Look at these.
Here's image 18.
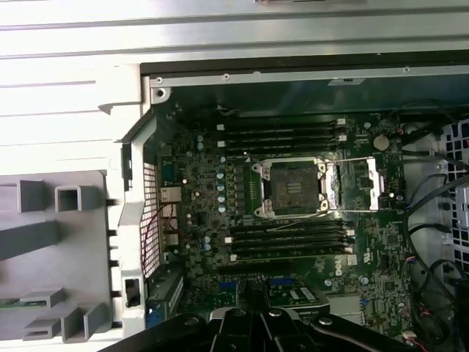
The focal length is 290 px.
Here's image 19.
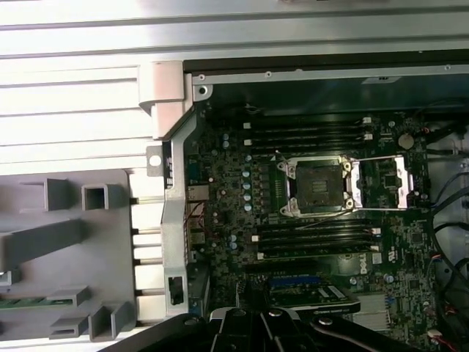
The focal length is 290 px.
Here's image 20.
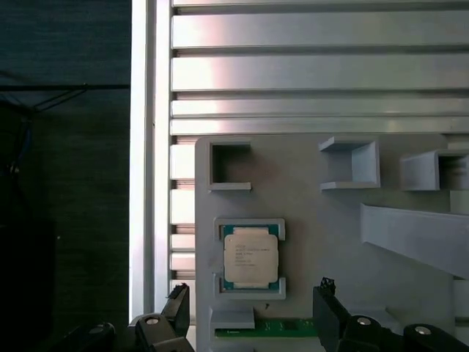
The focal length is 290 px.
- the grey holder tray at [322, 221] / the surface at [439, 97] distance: 152 mm
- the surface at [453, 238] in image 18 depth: 370 mm
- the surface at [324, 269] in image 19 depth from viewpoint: 362 mm
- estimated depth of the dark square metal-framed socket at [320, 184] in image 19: 363 mm
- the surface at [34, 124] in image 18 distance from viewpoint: 379 mm
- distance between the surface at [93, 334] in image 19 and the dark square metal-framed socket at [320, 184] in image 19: 321 mm
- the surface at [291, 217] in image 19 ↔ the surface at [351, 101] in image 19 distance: 153 mm
